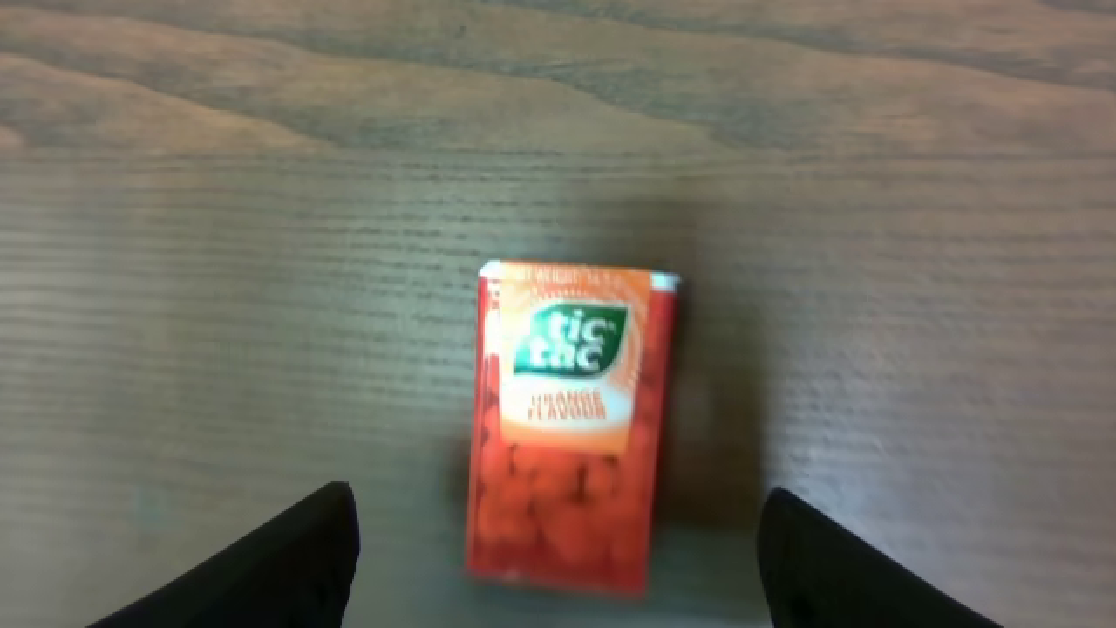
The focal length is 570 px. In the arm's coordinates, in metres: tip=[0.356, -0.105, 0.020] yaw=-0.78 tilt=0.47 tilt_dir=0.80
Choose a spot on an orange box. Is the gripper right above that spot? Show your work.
Orange box: pixel (567, 428)
Spot straight below the gripper: (552, 498)
Gap right in the picture ≈ 0.003 m
Gap up in the picture ≈ 0.014 m
Picture right, in the arm's axes = (cos(yaw), sin(yaw)) = (cos(-0.78), sin(-0.78)) = (0.711, -0.703)
Picture up, in the arm's axes = (-sin(yaw), cos(yaw)) = (0.703, 0.711)
Move = gap right × picture right + gap up × picture up = 0.003 × (0.711, -0.703) + 0.014 × (0.703, 0.711) = (0.012, 0.008) m
New position = tip + move = (0.356, -0.105) + (0.012, 0.008) = (0.368, -0.097) m
Distance to move = √(0.012² + 0.008²) = 0.014 m
Lined up (within 0.02 m)? 0.014 < 0.02, so yes
